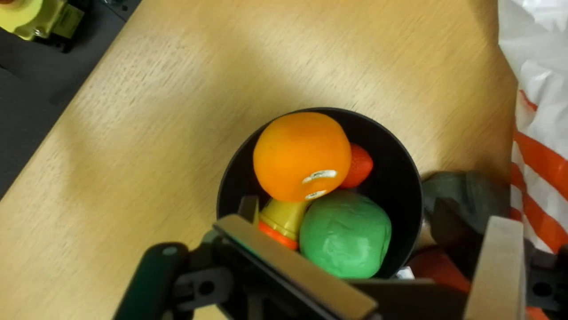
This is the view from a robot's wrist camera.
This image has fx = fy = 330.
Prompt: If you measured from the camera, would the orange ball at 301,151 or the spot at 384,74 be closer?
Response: the orange ball at 301,151

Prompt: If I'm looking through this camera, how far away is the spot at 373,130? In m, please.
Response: 0.270 m

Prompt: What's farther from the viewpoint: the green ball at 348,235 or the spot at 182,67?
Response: the spot at 182,67

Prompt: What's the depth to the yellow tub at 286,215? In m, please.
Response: 0.289 m

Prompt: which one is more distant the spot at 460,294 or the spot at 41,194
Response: the spot at 41,194

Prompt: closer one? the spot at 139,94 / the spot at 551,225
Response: the spot at 551,225

